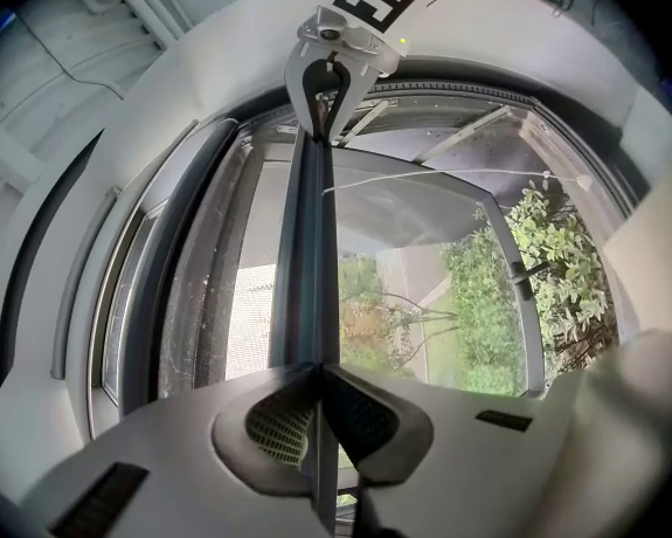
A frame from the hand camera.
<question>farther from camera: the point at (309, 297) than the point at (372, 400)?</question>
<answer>yes</answer>
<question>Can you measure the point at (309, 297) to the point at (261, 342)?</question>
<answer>174 mm</answer>
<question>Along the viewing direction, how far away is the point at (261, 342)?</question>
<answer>240 mm</answer>
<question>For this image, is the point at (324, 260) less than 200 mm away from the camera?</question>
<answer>yes</answer>
